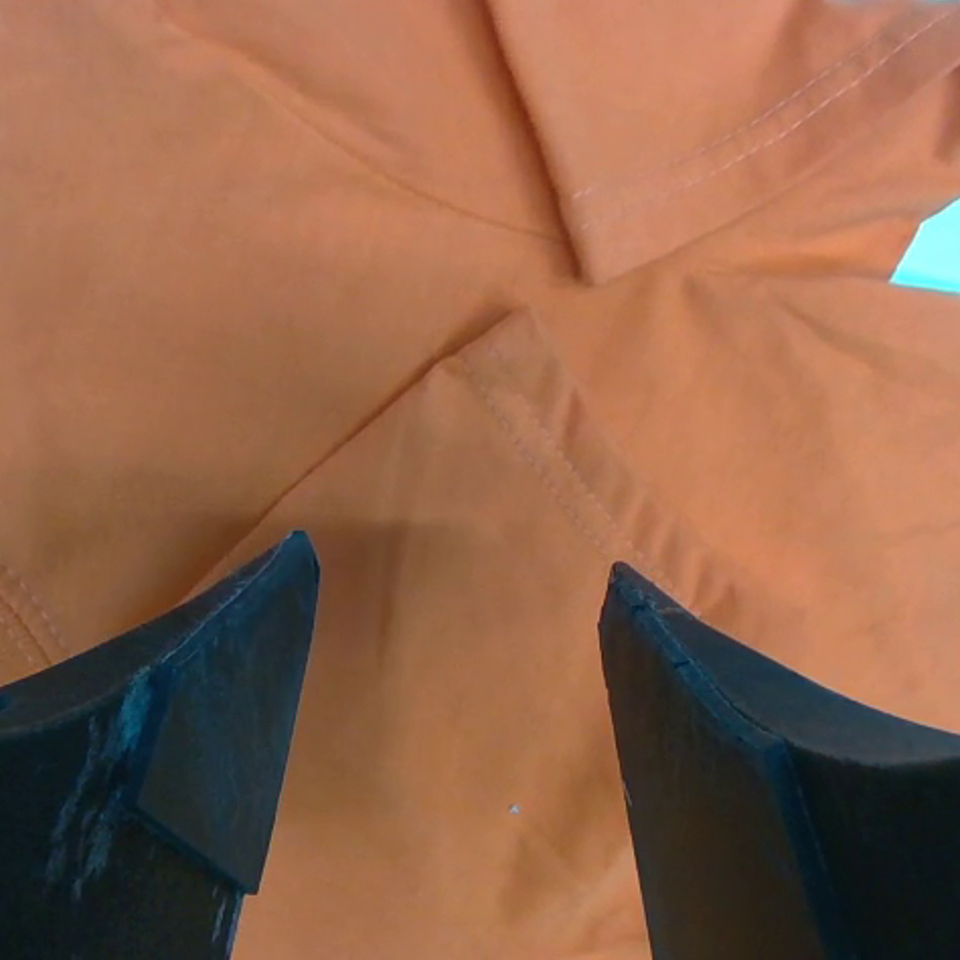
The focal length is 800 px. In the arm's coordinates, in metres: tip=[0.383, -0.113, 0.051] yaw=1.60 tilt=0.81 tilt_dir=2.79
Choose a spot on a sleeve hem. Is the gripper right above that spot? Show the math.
Sleeve hem: at (772, 130)
Going straight down, the gripper lands at: (399, 551)
Offset right in the image ≈ 0.088 m
Offset up in the image ≈ 0.094 m
Image right, in the arm's axes = (cos(yaw), sin(yaw)) = (cos(1.60), sin(1.60)) = (-0.029, 1.000)
Image up, in the arm's axes = (-sin(yaw), cos(yaw)) = (-1.000, -0.029)
Move = offset right · image right + offset up · image up = 0.088 · (-0.029, 1.000) + 0.094 · (-1.000, -0.029) = (-0.097, 0.085) m
Goal = tip + move = (0.383, -0.113) + (-0.097, 0.085) = (0.286, -0.028) m
Length of the move = √((-0.097)² + 0.085²) = 0.129 m
Lined up (within 0.02 m)? 0.129 ≥ 0.02, so no
